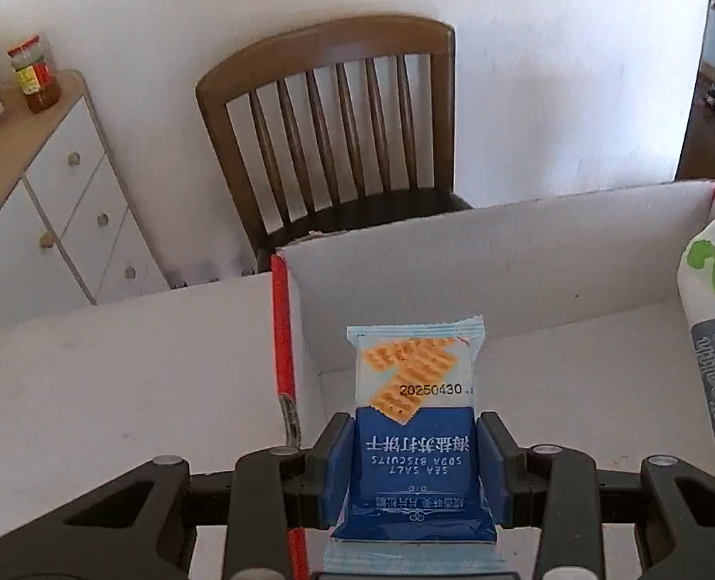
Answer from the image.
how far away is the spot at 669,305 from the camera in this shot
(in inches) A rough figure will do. 14 in
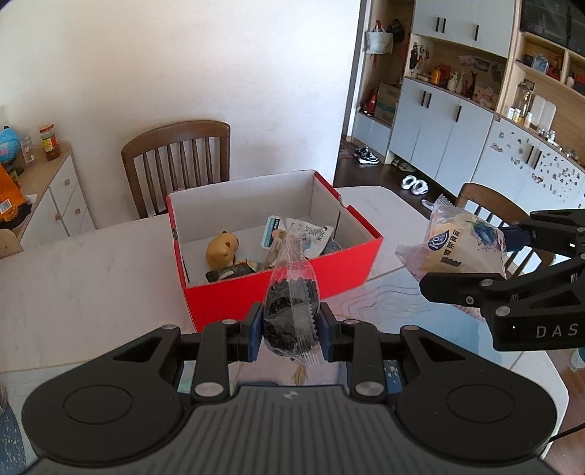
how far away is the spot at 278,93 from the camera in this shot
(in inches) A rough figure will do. 42 in
